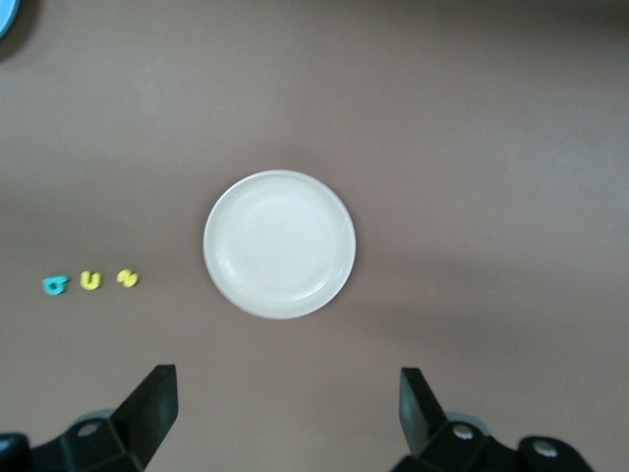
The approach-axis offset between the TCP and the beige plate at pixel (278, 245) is 36 centimeters.
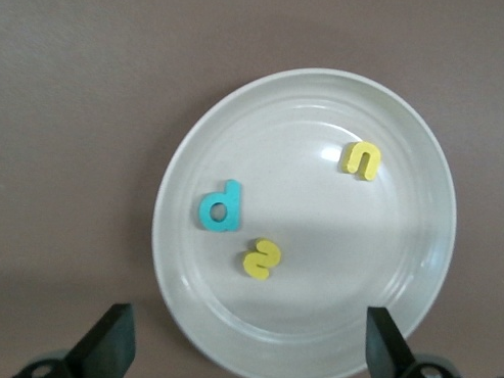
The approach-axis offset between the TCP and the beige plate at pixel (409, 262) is 11 centimeters.
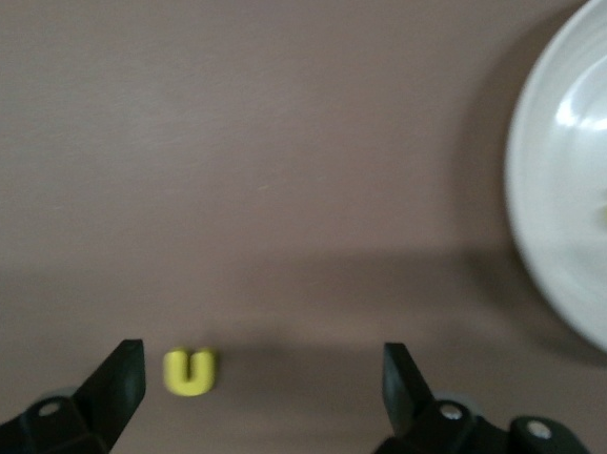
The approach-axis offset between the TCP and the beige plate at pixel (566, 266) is 4 centimeters.
